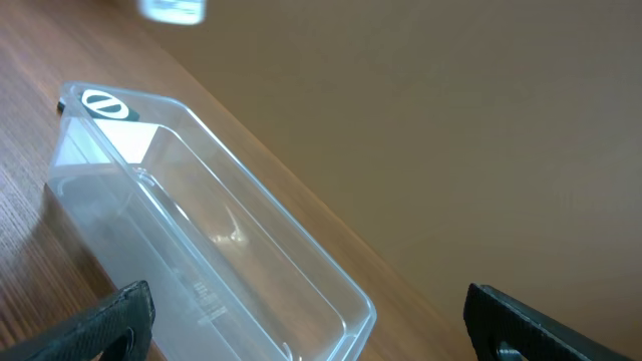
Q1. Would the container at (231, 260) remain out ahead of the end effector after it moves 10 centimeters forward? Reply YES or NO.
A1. YES.

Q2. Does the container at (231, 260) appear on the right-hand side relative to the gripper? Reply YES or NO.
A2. NO.

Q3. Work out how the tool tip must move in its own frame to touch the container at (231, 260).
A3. 10.1 centimeters left, then 16.7 centimeters down, then 22.8 centimeters forward.

